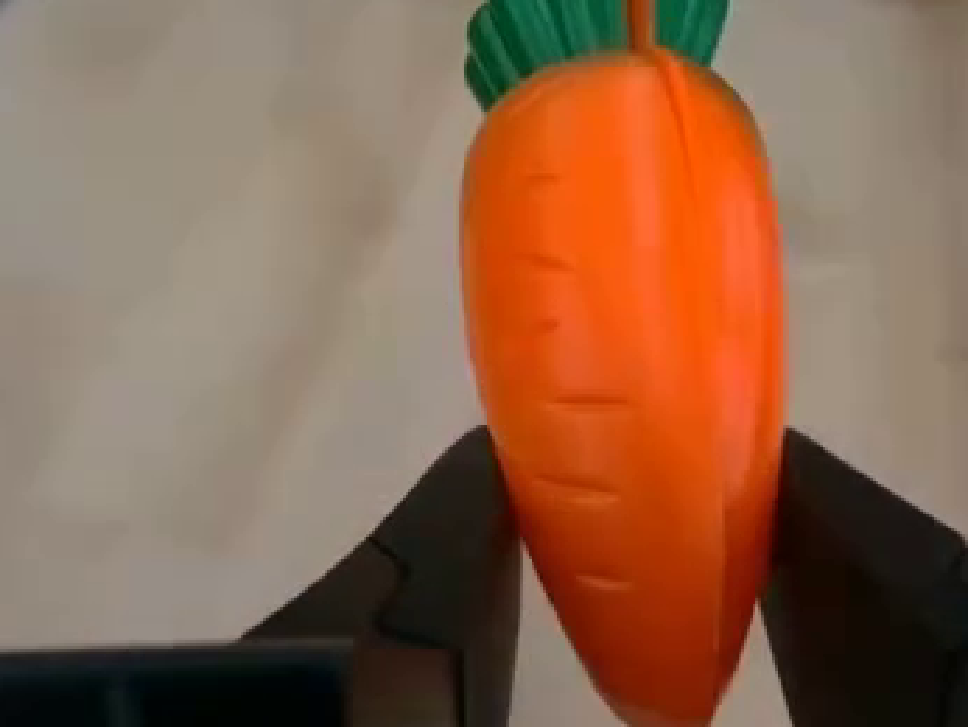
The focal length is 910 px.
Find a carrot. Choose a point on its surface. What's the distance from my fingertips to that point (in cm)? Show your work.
Where the fingertips would meet: pixel (658, 465), depth: about 10.9 cm
Carrot: pixel (622, 264), depth: about 8.5 cm
Forward = object depth - fingertip depth = 8.5 - 10.9 = -2.4 cm
Right of the fingertips: about -0.6 cm
Down from the fingertips: about -2.3 cm
Total distance = sqrt(forward^2 + right^2 + down^2) = sqrt((-2.4)^2 + (-0.6)^2 + (-2.3)^2) = 3.4 cm
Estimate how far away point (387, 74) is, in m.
0.301
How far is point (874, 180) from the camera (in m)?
0.308
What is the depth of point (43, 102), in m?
0.268
